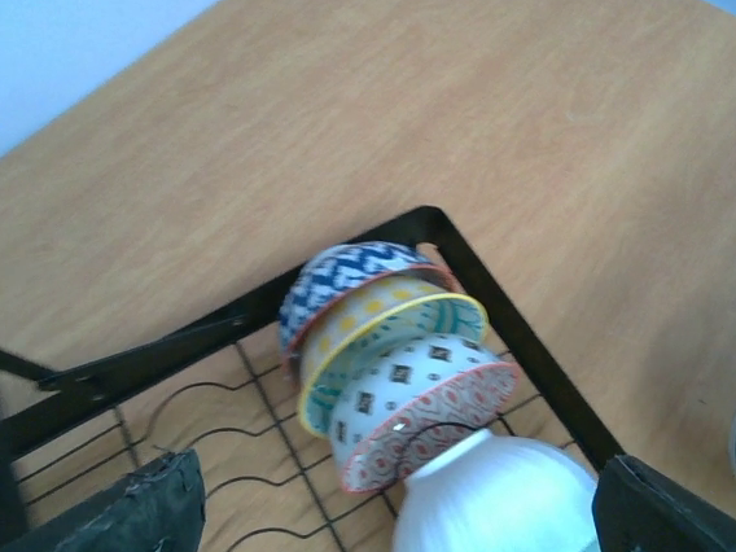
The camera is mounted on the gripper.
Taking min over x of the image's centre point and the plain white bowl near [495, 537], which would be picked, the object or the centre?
the centre

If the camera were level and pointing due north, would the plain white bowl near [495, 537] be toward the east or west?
east

